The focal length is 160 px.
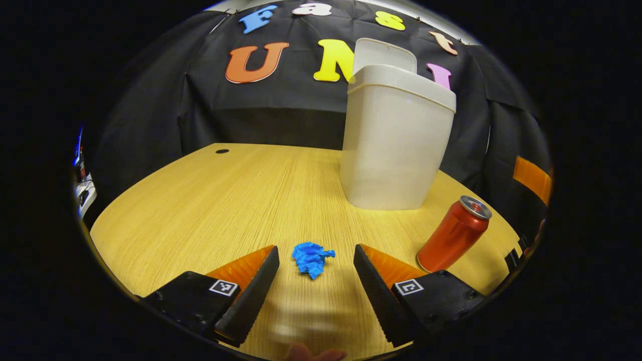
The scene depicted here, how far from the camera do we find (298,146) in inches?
25.62

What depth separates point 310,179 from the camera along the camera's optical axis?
36.7 cm

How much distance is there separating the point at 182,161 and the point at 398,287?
0.623 m

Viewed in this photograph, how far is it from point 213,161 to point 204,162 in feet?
0.113

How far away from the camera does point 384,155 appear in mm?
232

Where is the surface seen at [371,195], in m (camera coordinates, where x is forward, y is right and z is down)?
(0.267, 0.092, 0.023)

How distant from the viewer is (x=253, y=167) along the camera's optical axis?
15.56 inches

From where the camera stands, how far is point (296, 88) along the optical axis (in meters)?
0.527

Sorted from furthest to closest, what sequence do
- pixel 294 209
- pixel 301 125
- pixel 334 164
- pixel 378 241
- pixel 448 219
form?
pixel 301 125
pixel 334 164
pixel 294 209
pixel 378 241
pixel 448 219

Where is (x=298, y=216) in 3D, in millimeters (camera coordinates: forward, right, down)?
(239, -31, 57)

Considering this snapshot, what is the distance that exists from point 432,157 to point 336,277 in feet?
0.852

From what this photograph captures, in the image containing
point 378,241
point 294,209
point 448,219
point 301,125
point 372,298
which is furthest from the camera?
point 301,125

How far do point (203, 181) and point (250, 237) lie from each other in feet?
0.719

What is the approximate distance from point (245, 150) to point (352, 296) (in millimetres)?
579

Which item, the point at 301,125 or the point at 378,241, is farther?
the point at 301,125

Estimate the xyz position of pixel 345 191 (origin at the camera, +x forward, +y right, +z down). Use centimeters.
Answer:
(31.9, 5.3, 1.8)

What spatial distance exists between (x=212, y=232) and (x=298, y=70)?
67.2 cm

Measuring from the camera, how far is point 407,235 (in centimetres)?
21.2

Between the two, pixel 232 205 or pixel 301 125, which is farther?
pixel 301 125

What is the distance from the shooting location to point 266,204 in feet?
0.839

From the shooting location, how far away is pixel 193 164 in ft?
1.253

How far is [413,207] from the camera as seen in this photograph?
0.283 meters

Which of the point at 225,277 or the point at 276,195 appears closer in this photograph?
the point at 225,277
